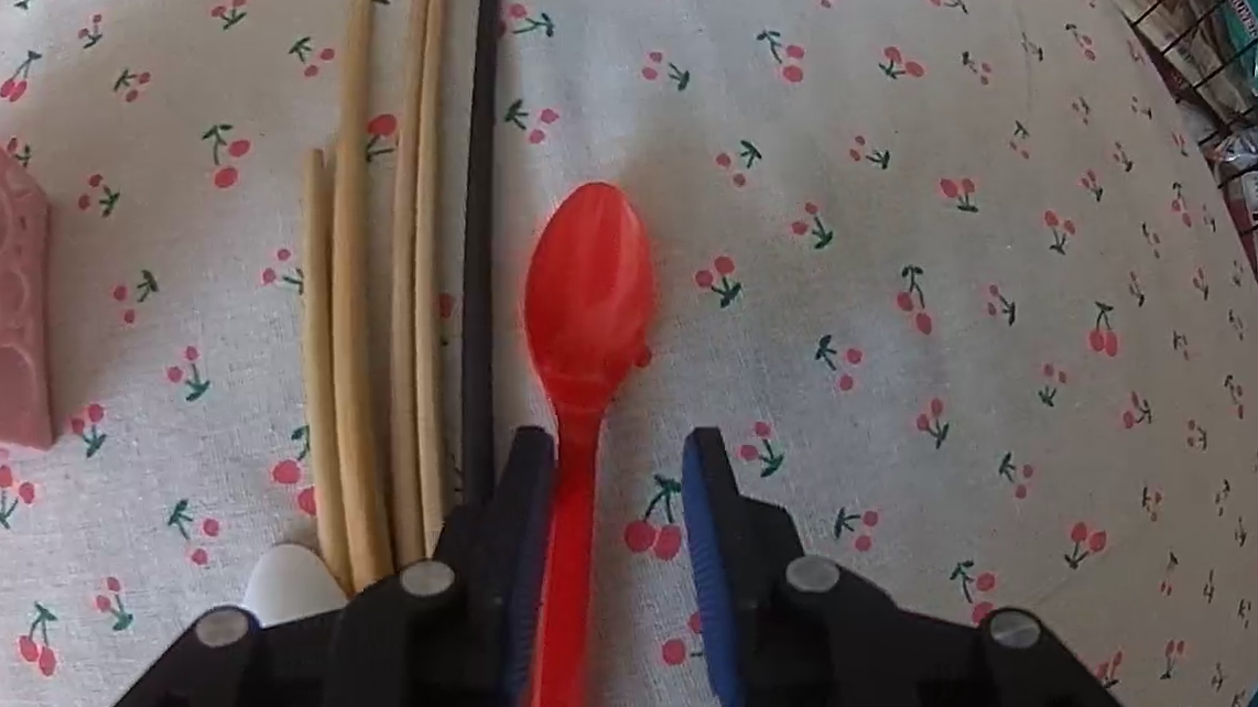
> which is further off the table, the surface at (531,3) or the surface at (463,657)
The surface at (463,657)
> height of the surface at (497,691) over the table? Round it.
Approximately 6 centimetres
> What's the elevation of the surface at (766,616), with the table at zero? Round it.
Approximately 6 centimetres
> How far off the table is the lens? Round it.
Approximately 14 centimetres
